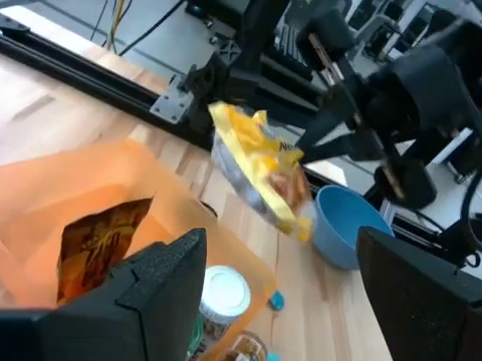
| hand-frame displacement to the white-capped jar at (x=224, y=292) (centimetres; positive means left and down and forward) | (3, 11, 11) |
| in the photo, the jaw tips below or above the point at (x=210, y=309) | above |
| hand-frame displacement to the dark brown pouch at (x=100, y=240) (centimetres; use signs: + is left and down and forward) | (13, 7, 13) |
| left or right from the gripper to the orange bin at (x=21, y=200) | left |
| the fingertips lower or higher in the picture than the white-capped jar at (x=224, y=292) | higher |
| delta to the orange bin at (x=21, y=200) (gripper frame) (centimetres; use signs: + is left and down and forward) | (26, 8, 22) |
